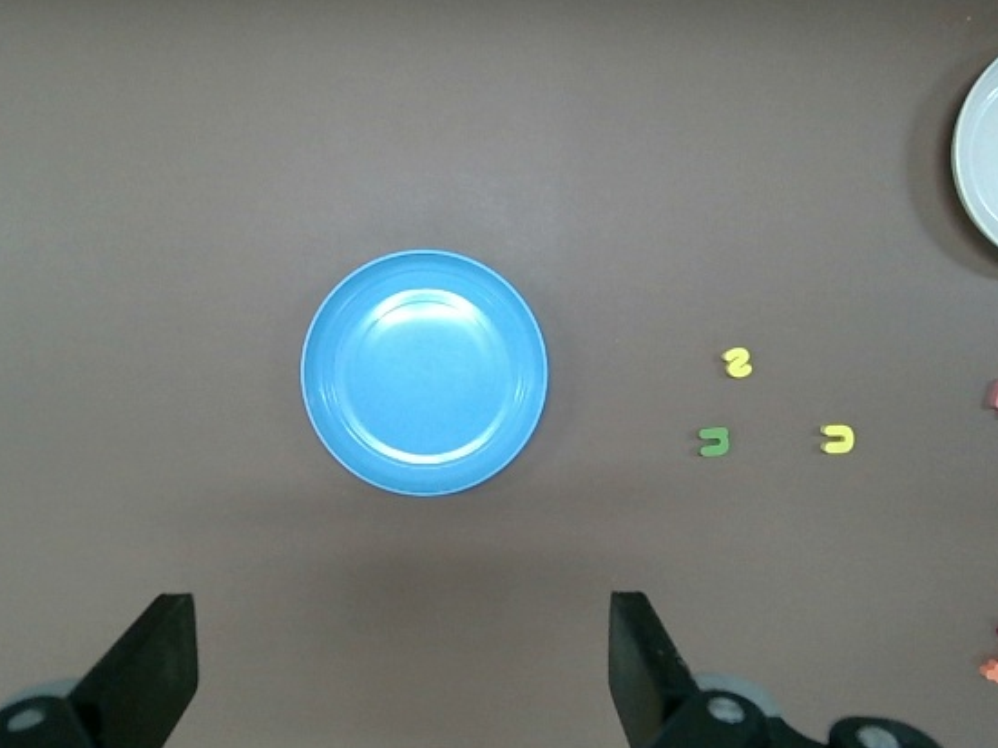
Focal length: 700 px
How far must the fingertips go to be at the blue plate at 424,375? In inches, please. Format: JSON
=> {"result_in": 16.5}
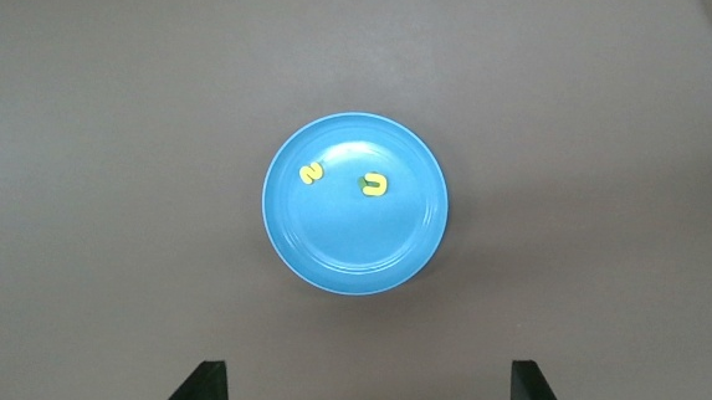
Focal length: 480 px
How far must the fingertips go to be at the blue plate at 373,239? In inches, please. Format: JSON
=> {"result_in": 14.7}
